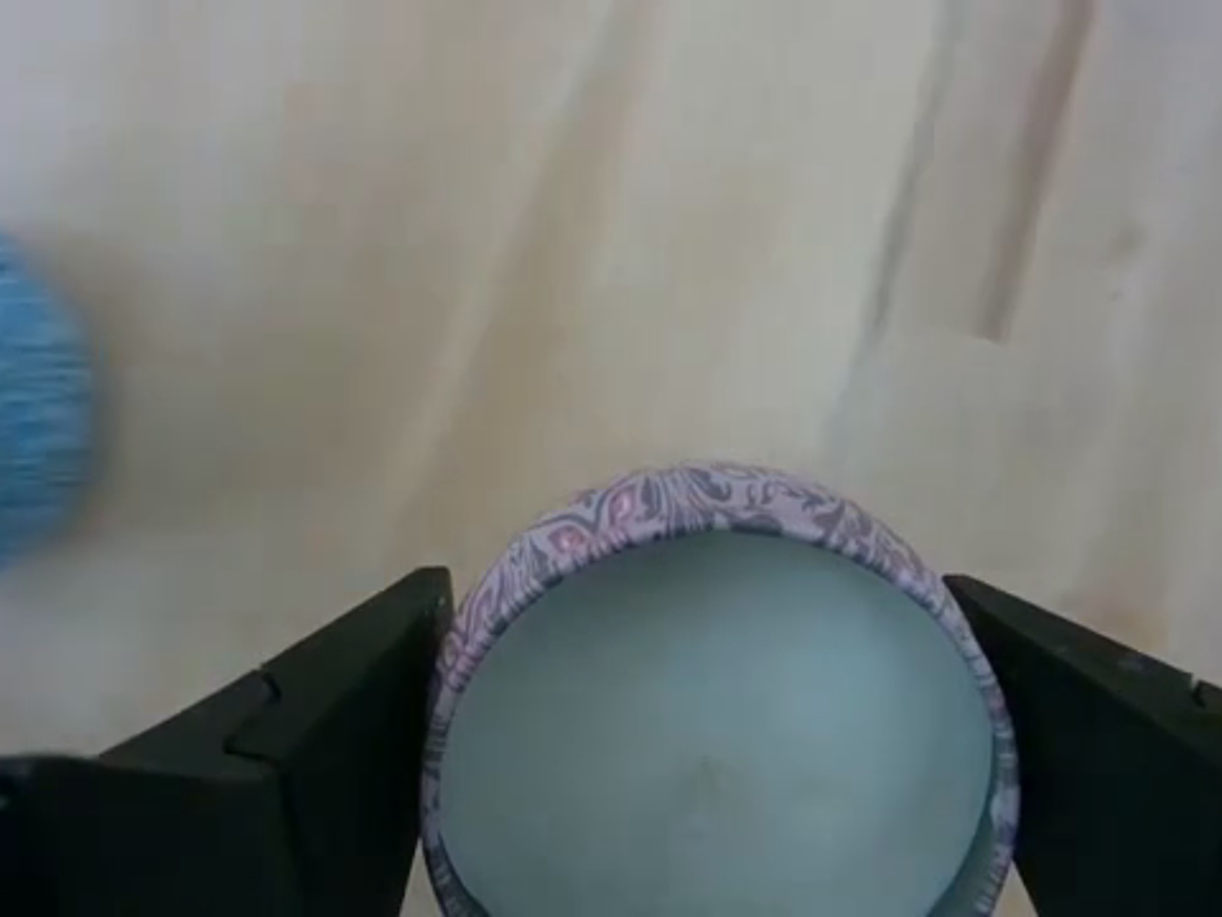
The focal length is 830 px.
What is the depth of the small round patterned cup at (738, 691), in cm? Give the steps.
True size: about 5.6 cm
Edges: (434, 691), (999, 691)
Size in pixels = 999 - 434 = 565 px
Depth = focal length * true size / size in pixels = 830 * 5.6 / 565 = 8.2 cm
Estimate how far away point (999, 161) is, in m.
0.279
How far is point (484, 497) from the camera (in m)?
0.283
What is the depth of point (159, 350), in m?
0.276
